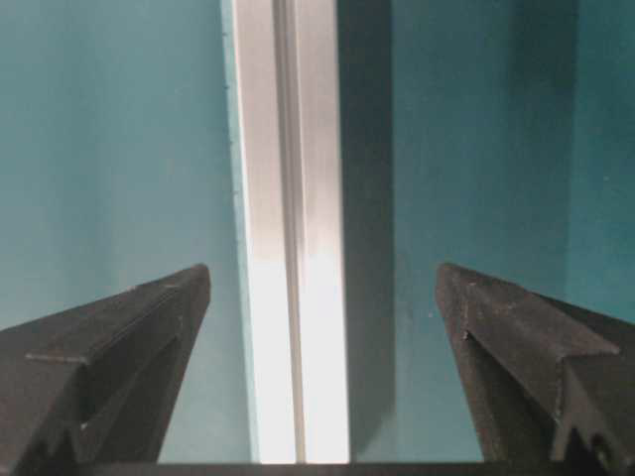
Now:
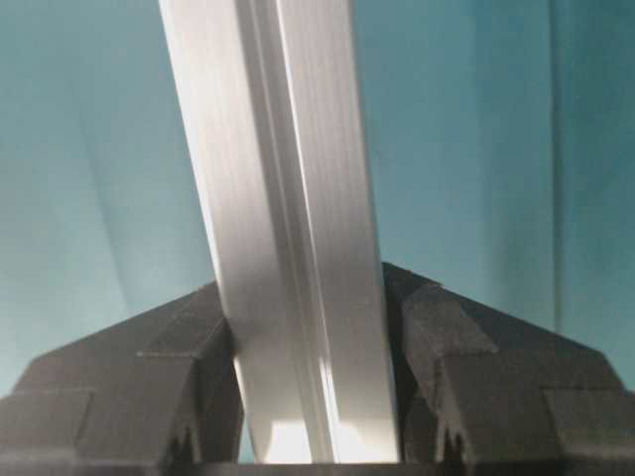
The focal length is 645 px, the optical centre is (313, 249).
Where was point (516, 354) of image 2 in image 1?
on the gripper
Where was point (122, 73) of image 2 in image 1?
out of view
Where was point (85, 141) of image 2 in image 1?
out of view
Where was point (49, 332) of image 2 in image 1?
out of view
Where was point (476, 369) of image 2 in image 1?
on the gripper
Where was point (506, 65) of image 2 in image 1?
out of view
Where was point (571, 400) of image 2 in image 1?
on the gripper
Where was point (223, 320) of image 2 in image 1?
on the gripper
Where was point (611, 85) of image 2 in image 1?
out of view
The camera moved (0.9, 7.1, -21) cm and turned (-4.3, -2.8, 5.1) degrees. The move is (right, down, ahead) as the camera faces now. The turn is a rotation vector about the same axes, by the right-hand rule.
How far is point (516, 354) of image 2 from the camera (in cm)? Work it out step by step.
In image 1: it moves with the camera, so can't triangulate
Depth: about 9.0 cm
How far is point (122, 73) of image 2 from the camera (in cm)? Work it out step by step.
In image 1: out of view, so can't triangulate
Depth: about 44.5 cm
